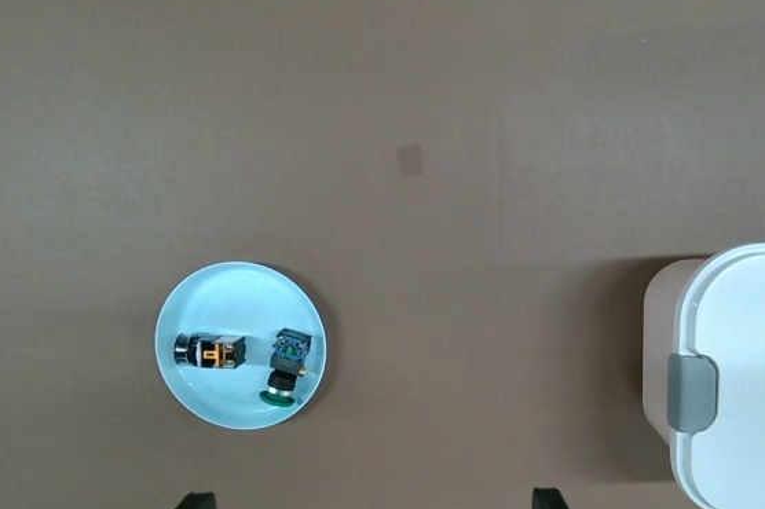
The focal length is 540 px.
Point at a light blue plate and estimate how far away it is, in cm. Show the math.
Pixel: (249, 300)
Opposite edges: (156, 345), (325, 345)
Span in the image = 325 - 156 = 169 px
True span ≈ 18.3 cm
Depth = focal length · true span / span in the image = 540 · 18.3 / 169 = 58.5 cm
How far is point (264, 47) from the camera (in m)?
0.543
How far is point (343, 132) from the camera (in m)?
0.554
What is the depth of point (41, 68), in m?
0.550
